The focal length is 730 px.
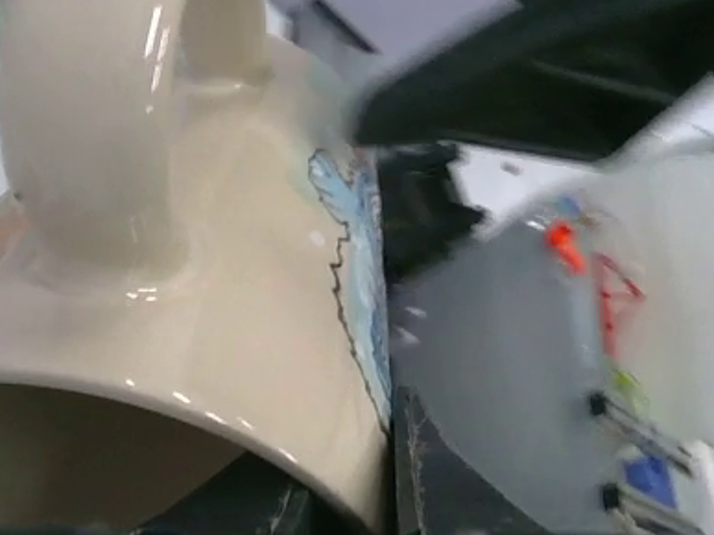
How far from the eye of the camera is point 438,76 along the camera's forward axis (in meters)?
0.137

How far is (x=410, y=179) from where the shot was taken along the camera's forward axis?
0.496 meters

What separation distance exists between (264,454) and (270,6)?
2.176 ft

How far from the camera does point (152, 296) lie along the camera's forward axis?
0.301ft

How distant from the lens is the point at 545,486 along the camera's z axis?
74.4cm

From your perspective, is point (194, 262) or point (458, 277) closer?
point (194, 262)

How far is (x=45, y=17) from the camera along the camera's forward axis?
0.081 metres

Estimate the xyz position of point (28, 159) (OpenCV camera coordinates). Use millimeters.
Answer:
(-36, -12, 82)

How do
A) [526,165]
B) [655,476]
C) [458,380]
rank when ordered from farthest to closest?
[655,476] > [458,380] > [526,165]

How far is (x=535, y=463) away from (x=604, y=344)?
31.9 cm

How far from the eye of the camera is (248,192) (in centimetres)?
11.7

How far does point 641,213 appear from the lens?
2732 mm

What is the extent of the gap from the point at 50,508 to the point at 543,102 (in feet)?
0.434

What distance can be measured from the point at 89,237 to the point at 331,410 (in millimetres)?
38

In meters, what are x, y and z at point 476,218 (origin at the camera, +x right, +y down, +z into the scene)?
(0.081, -0.032, 0.489)

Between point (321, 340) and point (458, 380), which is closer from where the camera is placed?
point (321, 340)

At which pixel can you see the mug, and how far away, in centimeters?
(159, 309), 9.1 centimeters

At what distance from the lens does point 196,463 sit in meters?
0.150
